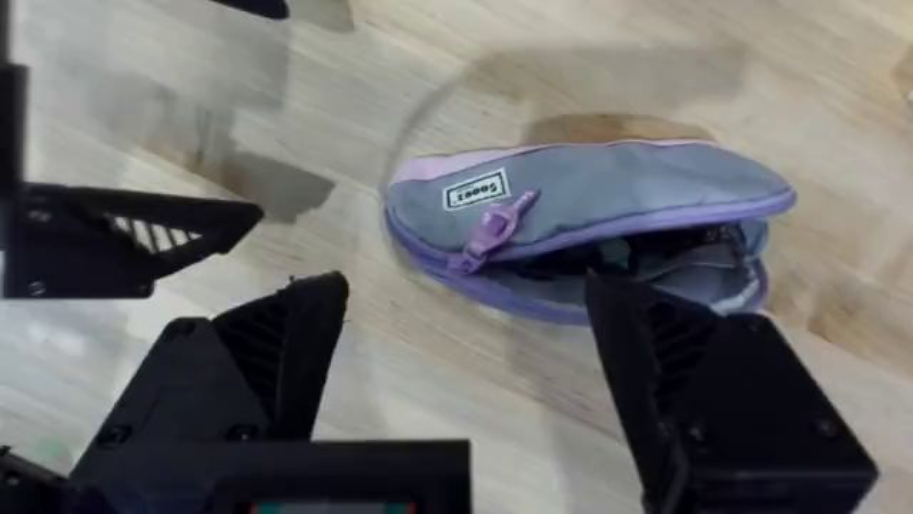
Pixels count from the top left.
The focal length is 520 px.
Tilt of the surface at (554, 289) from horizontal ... 66°
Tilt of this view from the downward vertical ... 15°
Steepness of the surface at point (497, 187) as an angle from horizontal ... 47°
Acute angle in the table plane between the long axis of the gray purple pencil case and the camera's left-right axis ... 5°
